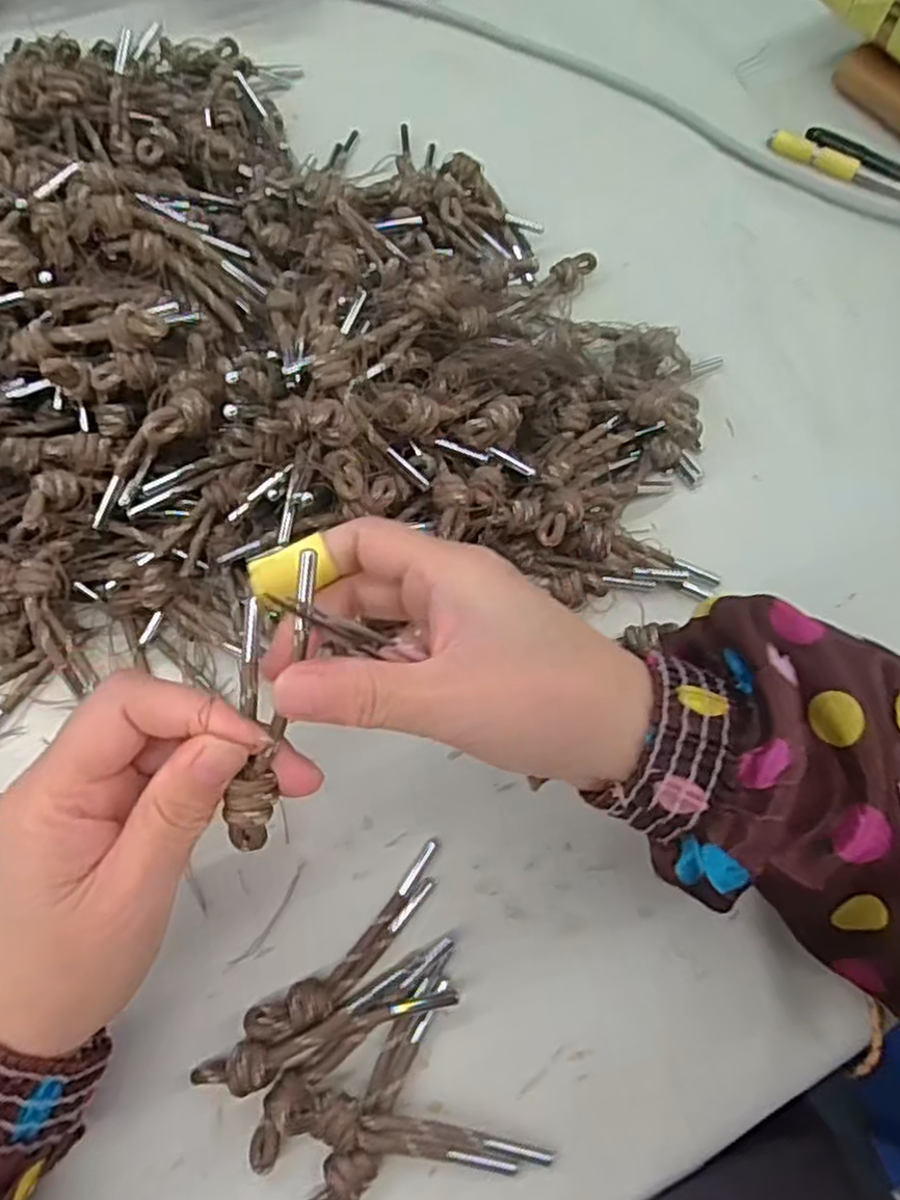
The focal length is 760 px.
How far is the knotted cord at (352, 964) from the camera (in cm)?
28.5
